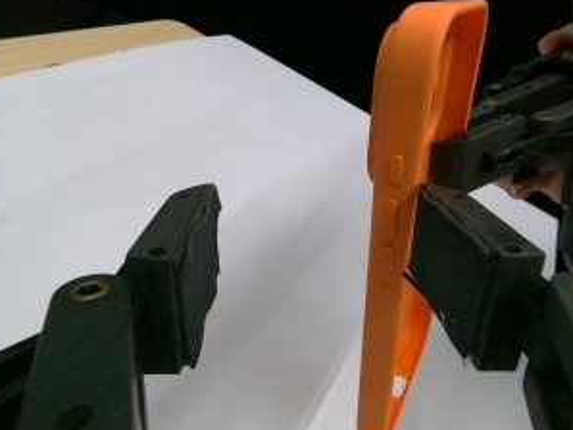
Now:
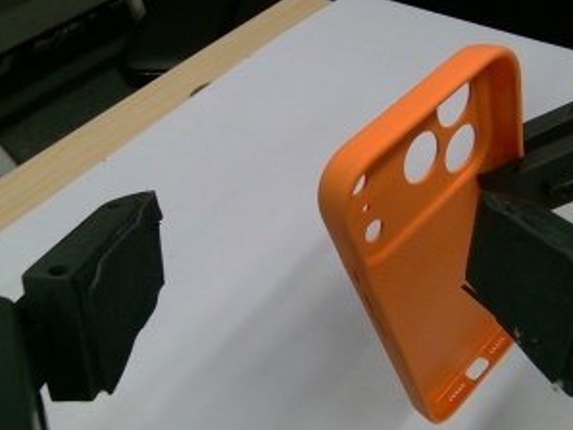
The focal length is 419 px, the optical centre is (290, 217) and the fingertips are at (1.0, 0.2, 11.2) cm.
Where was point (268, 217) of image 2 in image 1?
[138, 201]
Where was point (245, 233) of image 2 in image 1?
[110, 211]
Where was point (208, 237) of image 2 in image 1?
[62, 208]
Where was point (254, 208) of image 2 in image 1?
[122, 189]
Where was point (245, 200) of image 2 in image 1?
[111, 179]
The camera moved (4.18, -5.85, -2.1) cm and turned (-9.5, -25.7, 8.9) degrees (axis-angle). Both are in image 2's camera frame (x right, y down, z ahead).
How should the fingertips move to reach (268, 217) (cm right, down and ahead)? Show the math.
In image 1: (138, 201)
Lens distortion: small
Corrected for the turn = (138, 201) rotated by (9.5, 25.7, -8.9) degrees = (325, 141)
Disparity in y = 141 - 217 = -76 px
Pixels from centre = 141 - 217 = -76 px
Depth = (focal length · move down - pixels from centre · move ahead) / disparity = (419 · (-5.85) - (-76) · (-2.1)) / (-76) = (-2451.15 - 159.6) / (-76) = -2610.75 / (-76) = 34.4 cm
Right of the camera = (x - centre x) · depth / focal length = (268 - 290) · 34.4 / 419 = -1.8 cm
Down from the camera = (y - centre y) · depth / focal length = (217 - 217) · 34.4 / 419 = 0.0 cm
Offset = (right, down, depth) - fingertips = (-1.8, 0.0, 34.4) - (1.0, 0.2, 11.2) = (-2.8, -0.2, 23.2) cm
Would the fingertips close on that exact spot? no
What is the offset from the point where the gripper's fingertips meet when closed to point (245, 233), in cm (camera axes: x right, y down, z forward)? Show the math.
In image 1: (110, 211)
Lens distortion: small
Corrected for the turn = (110, 211) rotated by (9.5, 25.7, -8.9) degrees = (303, 155)
Disparity in y = 155 - 233 = -78 px
Pixels from centre = 155 - 217 = -62 px
Depth = (focal length · move down - pixels from centre · move ahead) / disparity = (419 · (-5.85) - (-62) · (-2.1)) / (-78) = (-2451.15 - 130.2) / (-78) = -2581.35 / (-78) = 33.1 cm
Right of the camera = (x - centre x) · depth / focal length = (245 - 290) · 33.1 / 419 = -3.6 cm
Down from the camera = (y - centre y) · depth / focal length = (233 - 217) · 33.1 / 419 = 1.3 cm
Offset = (right, down, depth) - fingertips = (-3.6, 1.3, 33.1) - (1.0, 0.2, 11.2) = (-4.6, 1.1, 21.9) cm
Would the fingertips close on that exact spot? no
